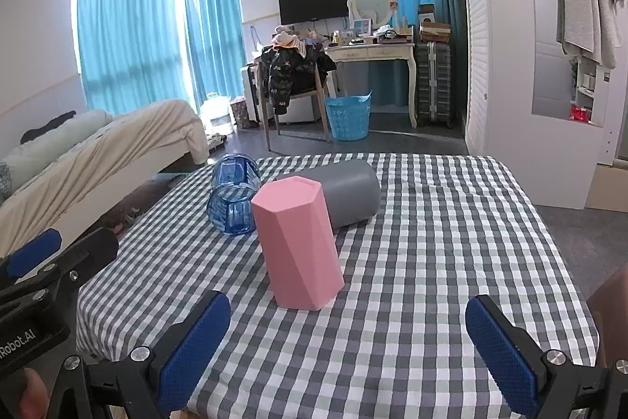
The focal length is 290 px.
Prompt: Locate a checked tablecloth with one point.
Response: x=442, y=272

Prompt: Point to the pink cup.
Response: x=298, y=244

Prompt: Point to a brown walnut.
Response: not in the image

